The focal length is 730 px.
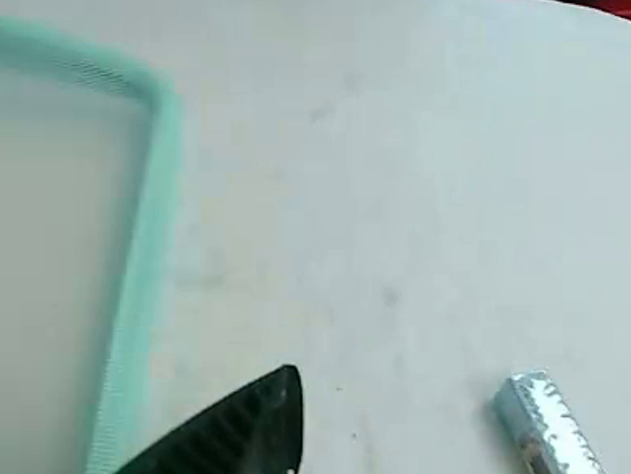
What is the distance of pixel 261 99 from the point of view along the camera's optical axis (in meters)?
0.333

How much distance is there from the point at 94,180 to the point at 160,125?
0.124ft

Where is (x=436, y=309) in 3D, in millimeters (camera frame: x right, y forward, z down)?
(46, 273, 28)

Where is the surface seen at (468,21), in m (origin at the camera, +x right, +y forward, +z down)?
(0.084, 0.406, -0.118)

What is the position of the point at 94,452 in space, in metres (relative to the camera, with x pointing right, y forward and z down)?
(-0.064, 0.214, 0.063)

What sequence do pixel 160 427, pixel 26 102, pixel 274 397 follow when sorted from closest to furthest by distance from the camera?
pixel 274 397 → pixel 160 427 → pixel 26 102

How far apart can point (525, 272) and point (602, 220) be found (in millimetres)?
56

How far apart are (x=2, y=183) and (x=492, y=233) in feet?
0.631

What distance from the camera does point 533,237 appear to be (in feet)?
1.009

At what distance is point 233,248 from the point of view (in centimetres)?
27.5

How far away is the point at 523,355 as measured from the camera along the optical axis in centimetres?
26.7

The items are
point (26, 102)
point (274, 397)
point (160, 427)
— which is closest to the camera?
point (274, 397)

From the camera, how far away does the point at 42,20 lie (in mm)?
344

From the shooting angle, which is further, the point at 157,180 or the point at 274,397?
the point at 157,180

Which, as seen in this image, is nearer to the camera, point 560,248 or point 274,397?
point 274,397

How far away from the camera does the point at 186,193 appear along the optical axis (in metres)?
0.289

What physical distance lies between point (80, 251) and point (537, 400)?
0.546 ft

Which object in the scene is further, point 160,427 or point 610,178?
point 610,178

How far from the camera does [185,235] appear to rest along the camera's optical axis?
0.275 m

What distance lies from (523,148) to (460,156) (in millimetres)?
35

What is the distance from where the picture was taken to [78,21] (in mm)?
347

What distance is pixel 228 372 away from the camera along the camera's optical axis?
0.240 metres

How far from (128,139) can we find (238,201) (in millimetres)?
53
